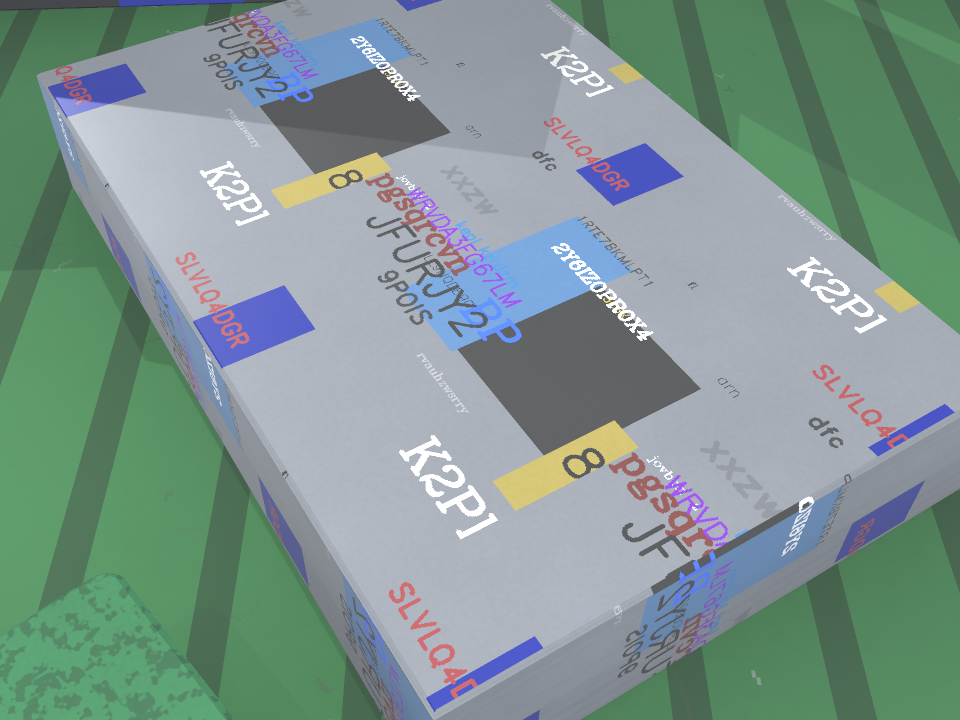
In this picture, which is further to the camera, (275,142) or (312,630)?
(275,142)

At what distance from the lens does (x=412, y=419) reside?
174 millimetres

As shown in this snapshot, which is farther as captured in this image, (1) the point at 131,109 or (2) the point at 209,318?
(1) the point at 131,109

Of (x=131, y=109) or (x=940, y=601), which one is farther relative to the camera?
(x=131, y=109)

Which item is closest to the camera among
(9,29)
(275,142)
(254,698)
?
(254,698)

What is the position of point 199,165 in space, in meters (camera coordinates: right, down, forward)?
(-0.053, -0.037, 0.215)

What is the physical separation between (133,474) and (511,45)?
119 mm

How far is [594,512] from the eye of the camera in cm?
16.3

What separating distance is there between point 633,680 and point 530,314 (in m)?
0.061

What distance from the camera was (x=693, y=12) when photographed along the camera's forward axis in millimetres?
311

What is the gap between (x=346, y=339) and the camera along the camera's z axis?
0.607 ft

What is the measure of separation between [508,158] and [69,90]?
0.300 ft

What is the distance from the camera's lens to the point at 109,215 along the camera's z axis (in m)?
0.221

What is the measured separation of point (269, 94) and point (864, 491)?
13.8cm

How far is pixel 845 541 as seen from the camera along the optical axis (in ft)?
0.614

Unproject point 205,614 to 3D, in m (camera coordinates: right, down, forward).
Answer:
(-0.045, 0.042, 0.186)

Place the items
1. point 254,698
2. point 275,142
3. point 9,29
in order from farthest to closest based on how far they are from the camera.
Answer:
point 9,29 > point 275,142 > point 254,698

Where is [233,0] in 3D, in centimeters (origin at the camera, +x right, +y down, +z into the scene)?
(-6.7, -9.8, 30.9)

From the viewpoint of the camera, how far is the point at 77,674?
14.9 cm

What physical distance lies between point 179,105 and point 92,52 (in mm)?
83

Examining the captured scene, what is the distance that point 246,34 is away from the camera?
245 millimetres

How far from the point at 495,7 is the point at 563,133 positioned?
48 mm

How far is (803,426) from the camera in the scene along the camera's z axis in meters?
0.174
